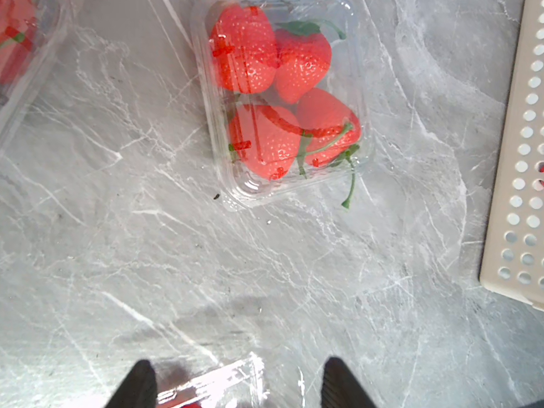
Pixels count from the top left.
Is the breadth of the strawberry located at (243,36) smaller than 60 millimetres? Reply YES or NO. YES.
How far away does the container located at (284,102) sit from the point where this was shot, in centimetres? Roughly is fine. It's roughly 20 centimetres from the lens.
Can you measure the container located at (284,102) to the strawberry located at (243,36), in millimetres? Around 38 millimetres, point to point.
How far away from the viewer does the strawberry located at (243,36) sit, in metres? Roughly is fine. Approximately 0.19 metres.
